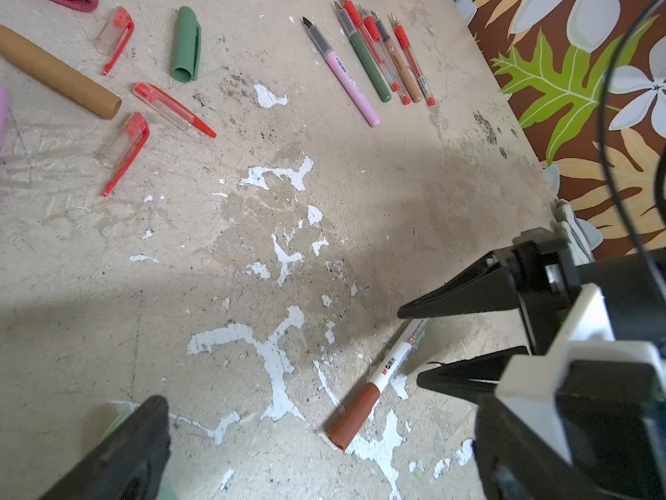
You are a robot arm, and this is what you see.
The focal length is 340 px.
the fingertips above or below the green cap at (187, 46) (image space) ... Below.
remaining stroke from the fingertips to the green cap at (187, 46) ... 0.19 m.
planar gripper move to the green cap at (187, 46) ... 0.09 m left, 0.08 m up.
